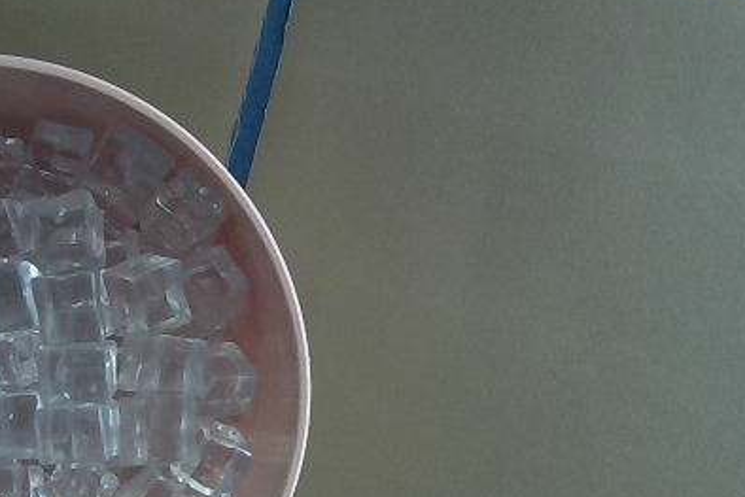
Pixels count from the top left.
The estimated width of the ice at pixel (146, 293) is 2.5 cm.
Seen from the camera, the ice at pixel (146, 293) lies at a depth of 30.1 cm.
